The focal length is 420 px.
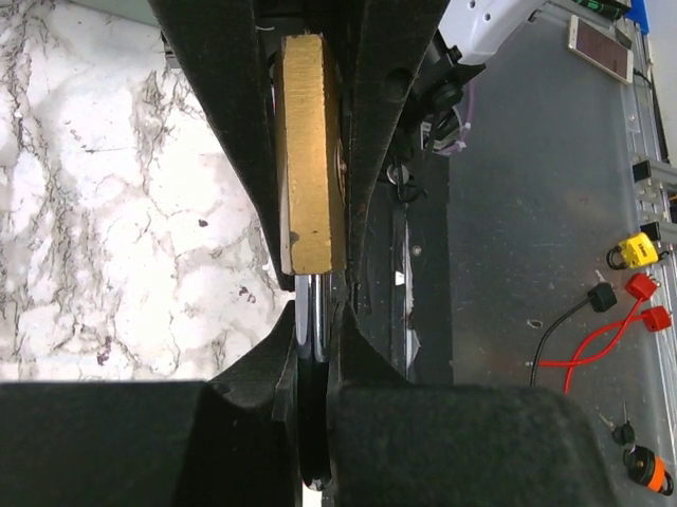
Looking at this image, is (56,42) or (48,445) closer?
(48,445)

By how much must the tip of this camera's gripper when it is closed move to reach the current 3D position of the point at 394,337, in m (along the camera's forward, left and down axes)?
(0.320, -0.065, 0.070)

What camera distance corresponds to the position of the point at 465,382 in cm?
48.9

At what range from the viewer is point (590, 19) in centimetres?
75.5

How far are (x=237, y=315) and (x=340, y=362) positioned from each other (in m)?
0.340

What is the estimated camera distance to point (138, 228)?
1.285ft

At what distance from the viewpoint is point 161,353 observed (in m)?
0.376

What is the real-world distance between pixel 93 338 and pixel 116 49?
292mm

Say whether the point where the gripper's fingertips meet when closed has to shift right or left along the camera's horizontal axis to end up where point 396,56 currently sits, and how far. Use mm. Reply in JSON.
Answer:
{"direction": "right", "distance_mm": 20}

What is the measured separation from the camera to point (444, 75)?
399 millimetres

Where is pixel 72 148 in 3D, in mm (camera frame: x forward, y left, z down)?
(385, 253, -104)

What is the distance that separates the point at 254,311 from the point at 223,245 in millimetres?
73

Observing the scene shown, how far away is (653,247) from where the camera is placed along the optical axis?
627 millimetres

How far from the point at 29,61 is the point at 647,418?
86.9cm

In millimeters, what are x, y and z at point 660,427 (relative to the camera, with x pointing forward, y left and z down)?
(595, -463, 245)

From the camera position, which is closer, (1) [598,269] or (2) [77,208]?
(2) [77,208]

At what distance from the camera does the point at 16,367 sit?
0.334 m

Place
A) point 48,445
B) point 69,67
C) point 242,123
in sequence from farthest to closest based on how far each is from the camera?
point 69,67
point 242,123
point 48,445

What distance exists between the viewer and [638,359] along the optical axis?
0.609 meters

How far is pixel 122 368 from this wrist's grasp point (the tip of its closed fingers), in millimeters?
294

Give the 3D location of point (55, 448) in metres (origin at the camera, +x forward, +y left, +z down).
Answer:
(0.030, 0.021, 0.014)

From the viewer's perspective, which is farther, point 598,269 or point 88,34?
point 598,269

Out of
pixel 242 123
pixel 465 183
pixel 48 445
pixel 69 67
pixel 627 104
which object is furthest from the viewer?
pixel 627 104

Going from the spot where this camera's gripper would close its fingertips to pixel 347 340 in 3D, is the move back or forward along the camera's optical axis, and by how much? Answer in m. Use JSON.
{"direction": "back", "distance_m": 0.048}

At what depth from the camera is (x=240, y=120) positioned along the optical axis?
0.352ft

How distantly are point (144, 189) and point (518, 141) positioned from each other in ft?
1.691

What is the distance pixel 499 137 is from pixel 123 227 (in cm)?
50.8
